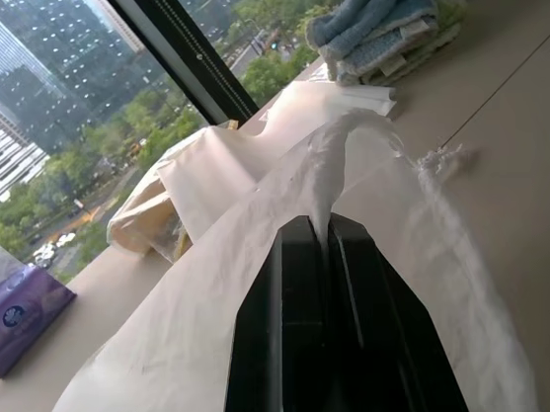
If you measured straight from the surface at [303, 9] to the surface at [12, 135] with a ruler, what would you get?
Approximately 0.883 m.

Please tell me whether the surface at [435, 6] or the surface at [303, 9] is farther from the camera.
The surface at [303, 9] lies farther out.

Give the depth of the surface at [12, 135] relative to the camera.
Roughly 1.009 m from the viewpoint.

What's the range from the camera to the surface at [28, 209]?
The surface at [28, 209] sits about 1.006 m away.

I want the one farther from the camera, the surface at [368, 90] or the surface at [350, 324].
The surface at [368, 90] sits farther back.

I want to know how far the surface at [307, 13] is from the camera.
Estimated at 1.158 m.

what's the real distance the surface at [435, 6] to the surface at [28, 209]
Approximately 1.040 m.

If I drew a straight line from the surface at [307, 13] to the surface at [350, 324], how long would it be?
Somewhere around 1.252 m.

